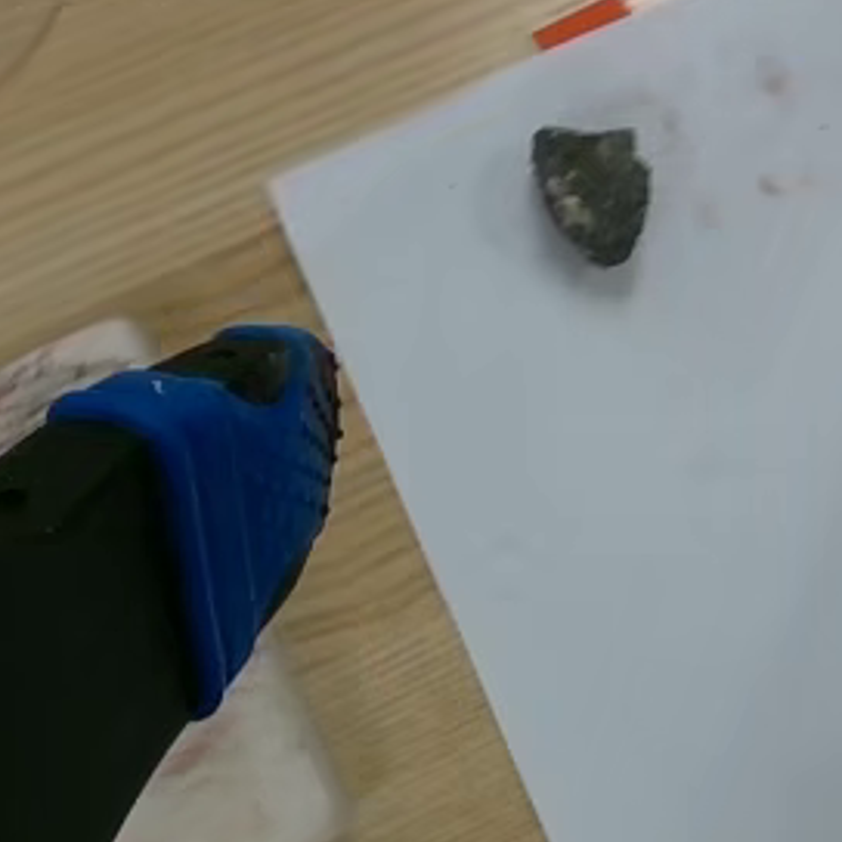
Assuming the camera doesn't move, which way should the rock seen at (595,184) be pushed sideways so it sits in the horizontal centre of the image?
A. left
B. right
A.
Is the gripper opening of 0.8 cm too narrow to fit around the rock?
A. Yes
B. No
A.
